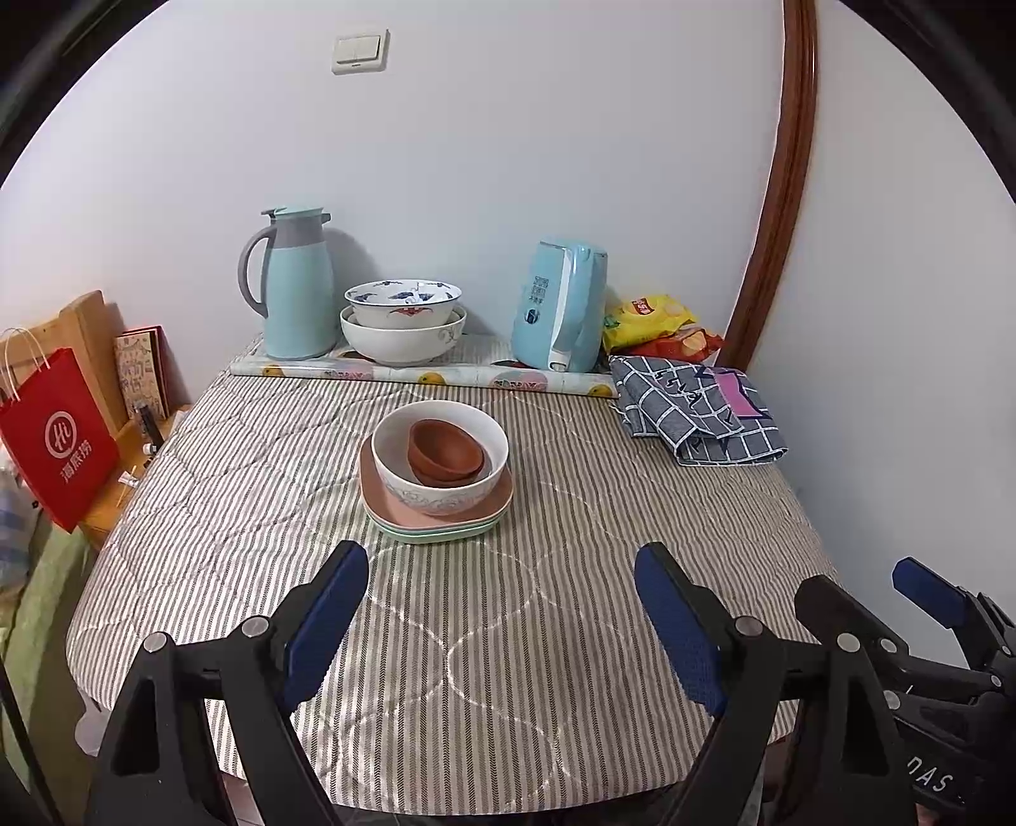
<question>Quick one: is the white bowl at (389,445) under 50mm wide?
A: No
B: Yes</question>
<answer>A</answer>
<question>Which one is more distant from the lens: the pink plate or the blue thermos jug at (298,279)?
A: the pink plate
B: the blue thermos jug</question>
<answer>B</answer>
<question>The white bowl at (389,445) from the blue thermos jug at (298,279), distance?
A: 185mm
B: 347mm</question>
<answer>B</answer>
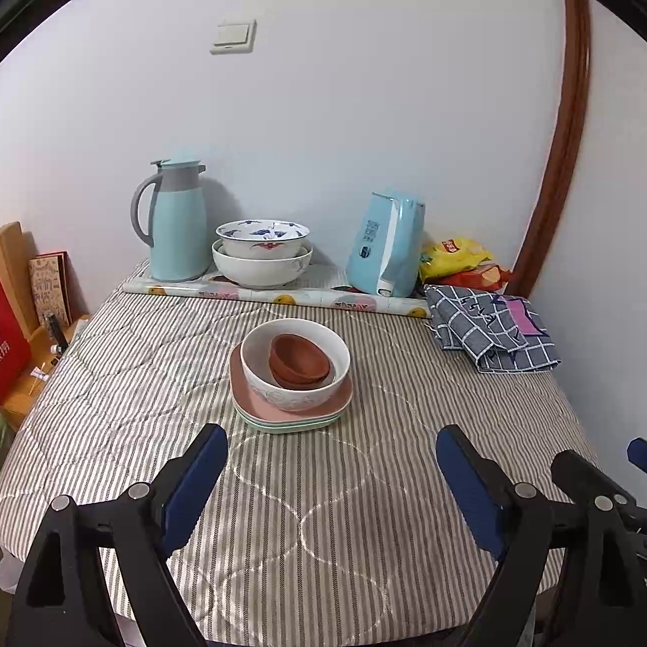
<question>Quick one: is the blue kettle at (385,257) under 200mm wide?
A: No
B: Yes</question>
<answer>B</answer>
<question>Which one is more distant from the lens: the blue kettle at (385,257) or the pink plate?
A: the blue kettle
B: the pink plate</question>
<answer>A</answer>
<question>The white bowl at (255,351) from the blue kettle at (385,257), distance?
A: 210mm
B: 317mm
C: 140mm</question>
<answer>B</answer>
